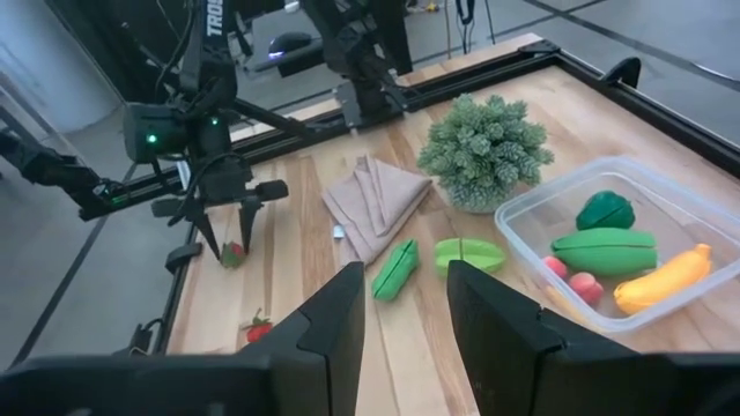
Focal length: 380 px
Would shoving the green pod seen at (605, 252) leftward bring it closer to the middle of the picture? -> Yes
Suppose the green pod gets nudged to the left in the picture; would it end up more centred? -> Yes
